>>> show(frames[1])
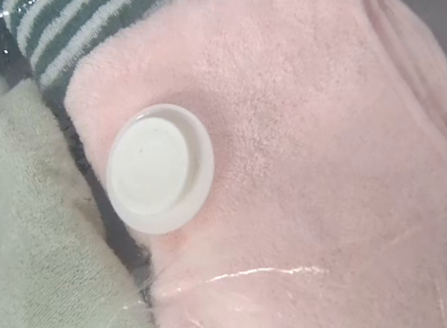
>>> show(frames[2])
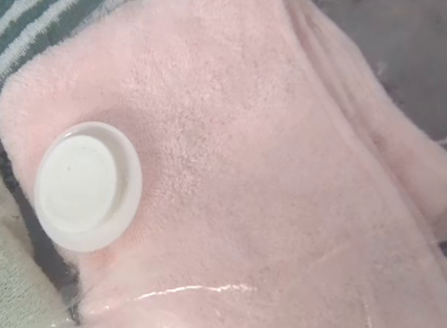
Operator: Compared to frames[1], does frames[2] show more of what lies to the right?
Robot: yes
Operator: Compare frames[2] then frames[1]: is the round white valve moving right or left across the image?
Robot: right
